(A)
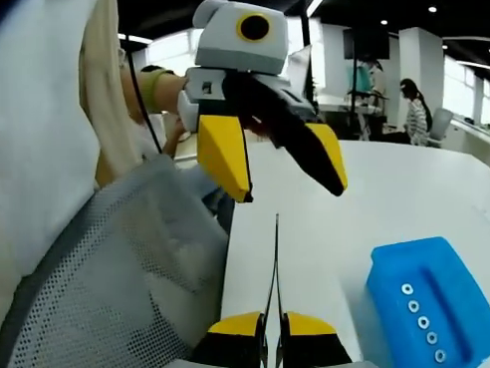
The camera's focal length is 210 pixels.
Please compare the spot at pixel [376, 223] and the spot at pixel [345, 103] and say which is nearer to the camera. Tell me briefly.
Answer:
The closer one is the spot at pixel [376, 223].
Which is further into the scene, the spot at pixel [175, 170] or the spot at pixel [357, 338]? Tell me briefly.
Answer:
Probably the spot at pixel [175, 170].
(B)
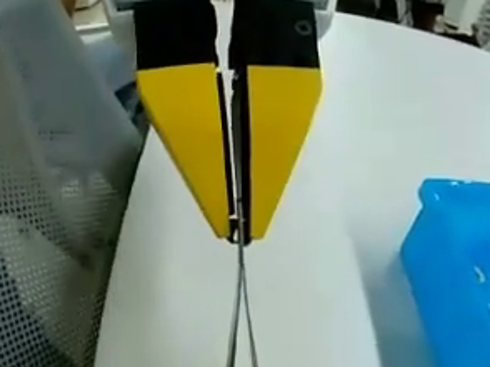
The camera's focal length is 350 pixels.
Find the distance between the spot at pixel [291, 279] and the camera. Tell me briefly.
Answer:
Maybe 18.5cm.
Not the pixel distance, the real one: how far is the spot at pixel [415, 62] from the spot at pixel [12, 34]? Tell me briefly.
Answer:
Around 51.9cm, point to point.
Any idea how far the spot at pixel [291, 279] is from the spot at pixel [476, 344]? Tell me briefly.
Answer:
About 10.3cm.
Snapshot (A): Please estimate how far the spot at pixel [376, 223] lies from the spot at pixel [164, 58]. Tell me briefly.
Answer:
Around 490.6cm.
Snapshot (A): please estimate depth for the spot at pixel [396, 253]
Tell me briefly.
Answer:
The spot at pixel [396, 253] sits about 17.8cm away.
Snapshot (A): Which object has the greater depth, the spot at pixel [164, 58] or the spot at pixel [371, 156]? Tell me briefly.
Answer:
The spot at pixel [164, 58] is further.
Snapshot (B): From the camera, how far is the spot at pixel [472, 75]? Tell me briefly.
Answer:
Roughly 48.8cm.
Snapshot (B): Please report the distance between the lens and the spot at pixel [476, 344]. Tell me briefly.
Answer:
About 11.7cm from the camera.
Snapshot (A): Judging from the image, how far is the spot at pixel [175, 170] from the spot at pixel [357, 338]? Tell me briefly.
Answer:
Approximately 29.1cm.
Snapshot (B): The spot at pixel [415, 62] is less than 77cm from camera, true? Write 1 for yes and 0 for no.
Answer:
1
